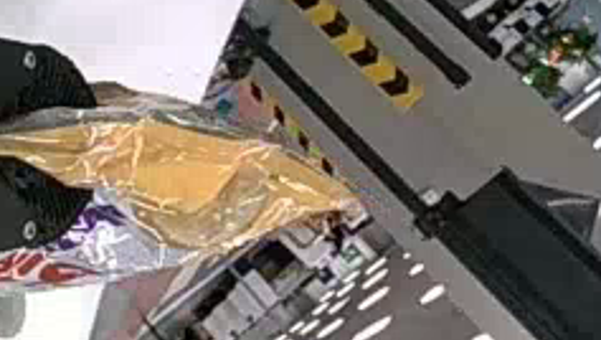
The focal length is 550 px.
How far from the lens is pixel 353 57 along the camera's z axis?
2.41 meters

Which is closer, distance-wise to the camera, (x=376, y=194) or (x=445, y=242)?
(x=445, y=242)

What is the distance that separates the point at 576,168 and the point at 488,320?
823mm

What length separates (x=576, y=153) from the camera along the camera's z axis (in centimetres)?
271.2

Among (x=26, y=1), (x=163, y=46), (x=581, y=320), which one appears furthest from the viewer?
(x=581, y=320)

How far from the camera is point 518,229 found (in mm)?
1571

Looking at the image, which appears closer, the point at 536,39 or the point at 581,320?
the point at 581,320

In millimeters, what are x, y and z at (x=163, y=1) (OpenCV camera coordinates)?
(-118, -145, 460)

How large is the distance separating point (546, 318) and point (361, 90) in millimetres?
1254

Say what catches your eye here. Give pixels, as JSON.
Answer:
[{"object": "bag", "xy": [176, 176]}]

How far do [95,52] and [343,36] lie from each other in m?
2.06

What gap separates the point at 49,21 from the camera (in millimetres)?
372

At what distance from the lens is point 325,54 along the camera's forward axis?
2.51 meters

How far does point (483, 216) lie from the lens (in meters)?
1.60

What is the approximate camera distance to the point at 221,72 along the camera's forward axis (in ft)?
8.32

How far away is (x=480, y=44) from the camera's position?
8.145 feet

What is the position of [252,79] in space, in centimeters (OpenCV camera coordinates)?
(-25.8, -47.8, 287.7)

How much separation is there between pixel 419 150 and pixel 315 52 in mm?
654
